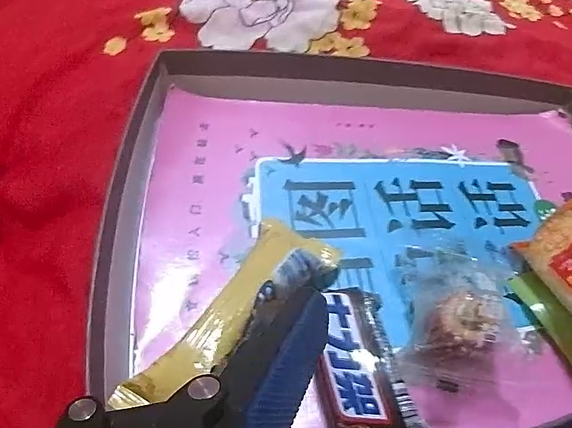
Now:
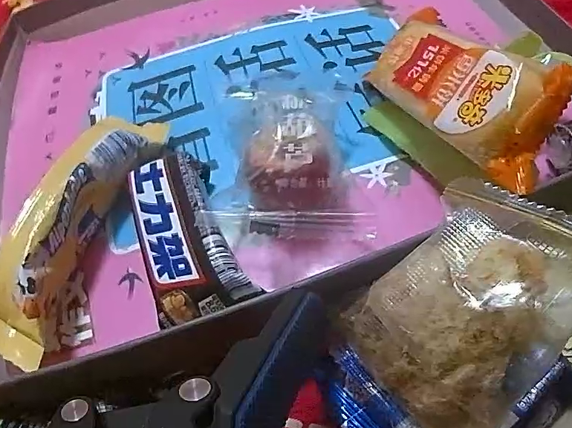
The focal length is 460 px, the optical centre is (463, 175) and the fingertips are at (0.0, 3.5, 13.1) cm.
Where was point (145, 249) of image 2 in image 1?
[328, 379]
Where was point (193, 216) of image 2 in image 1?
[382, 362]
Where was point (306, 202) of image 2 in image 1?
[479, 368]
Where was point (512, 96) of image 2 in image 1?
out of view
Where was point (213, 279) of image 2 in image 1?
[399, 422]
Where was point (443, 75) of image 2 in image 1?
out of view
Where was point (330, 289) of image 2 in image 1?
out of view
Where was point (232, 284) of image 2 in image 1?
out of view
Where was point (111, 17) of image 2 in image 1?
[262, 92]
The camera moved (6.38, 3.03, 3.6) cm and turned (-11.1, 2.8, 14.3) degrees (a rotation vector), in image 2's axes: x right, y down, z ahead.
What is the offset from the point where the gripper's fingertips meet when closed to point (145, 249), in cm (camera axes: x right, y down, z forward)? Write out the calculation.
In image 1: (328, 379)
Lens distortion: too large to triangulate
Estimated depth ≈ 12.1 cm
Right of the camera ≈ -10.2 cm
Down from the camera ≈ 2.4 cm
From the fingertips = (right, down, depth) − fingertips = (-10.2, 2.4, 12.1) − (0.0, 3.5, 13.1) = (-10.2, -1.1, -1.0) cm
Would the fingertips close on that exact spot? no
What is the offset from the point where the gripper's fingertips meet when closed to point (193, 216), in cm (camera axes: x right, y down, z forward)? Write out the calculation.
In image 1: (382, 362)
Lens distortion: too large to triangulate
Estimated depth ≈ 12.9 cm
Right of the camera ≈ -8.6 cm
Down from the camera ≈ 1.3 cm
From the fingertips = (right, down, depth) − fingertips = (-8.6, 1.3, 12.9) − (0.0, 3.5, 13.1) = (-8.6, -2.2, -0.2) cm
Would the fingertips close on that exact spot? no
